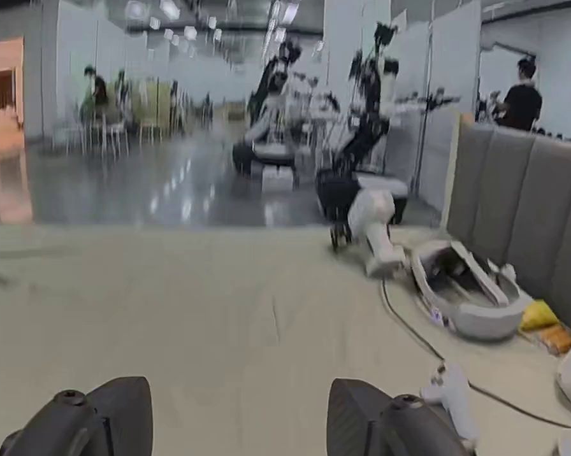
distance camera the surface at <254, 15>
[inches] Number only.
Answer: 255.7
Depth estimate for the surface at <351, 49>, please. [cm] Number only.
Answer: 538.7
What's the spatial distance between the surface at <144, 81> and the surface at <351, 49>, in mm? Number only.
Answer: 3869
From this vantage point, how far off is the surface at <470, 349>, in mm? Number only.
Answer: 546
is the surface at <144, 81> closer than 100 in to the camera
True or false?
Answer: False
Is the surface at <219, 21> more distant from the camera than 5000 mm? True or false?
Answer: True
